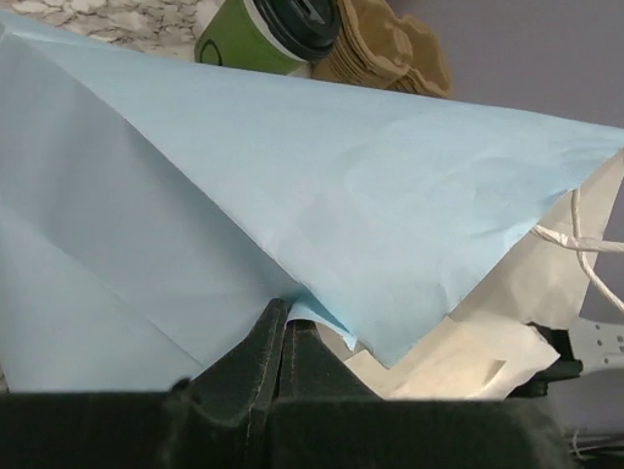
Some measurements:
If I'm looking through this camera, how far away is pixel (169, 269)?
Answer:
0.163 metres
how about pixel (6, 109), is it farther than 0.3 metres from the camera
Yes or no?
Answer:
no
Please report the distance between the lens and pixel (346, 16).
Answer:
0.492 metres
From the viewpoint of this shot, is pixel (68, 304) under 0.26 metres away? Yes or no?
Answer:
yes
